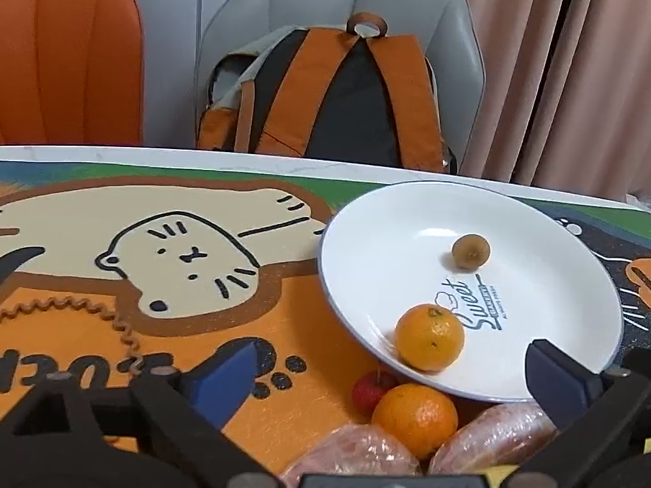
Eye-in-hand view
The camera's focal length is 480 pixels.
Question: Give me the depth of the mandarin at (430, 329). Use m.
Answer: 0.254 metres

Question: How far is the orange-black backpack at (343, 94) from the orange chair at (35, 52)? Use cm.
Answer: 65.2 centimetres

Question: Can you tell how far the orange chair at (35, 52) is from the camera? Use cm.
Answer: 69.6 centimetres

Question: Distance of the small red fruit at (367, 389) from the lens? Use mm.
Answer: 241 millimetres

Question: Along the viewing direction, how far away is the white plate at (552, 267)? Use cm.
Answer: 35.0 centimetres

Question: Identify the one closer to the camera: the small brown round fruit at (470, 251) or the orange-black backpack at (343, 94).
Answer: The small brown round fruit

